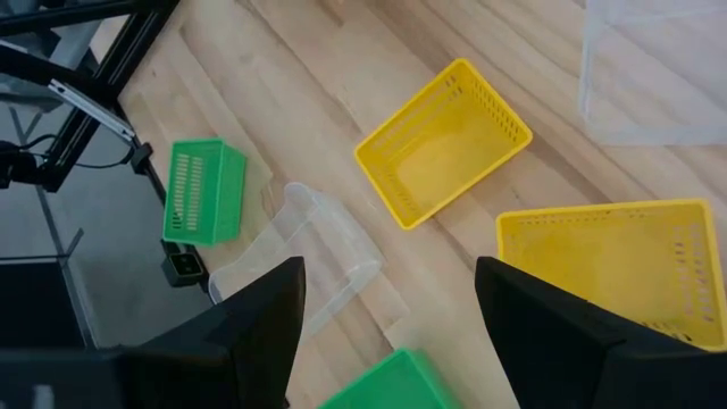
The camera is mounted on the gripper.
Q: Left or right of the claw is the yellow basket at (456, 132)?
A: right
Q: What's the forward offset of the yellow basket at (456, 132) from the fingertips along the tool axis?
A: 327 millimeters
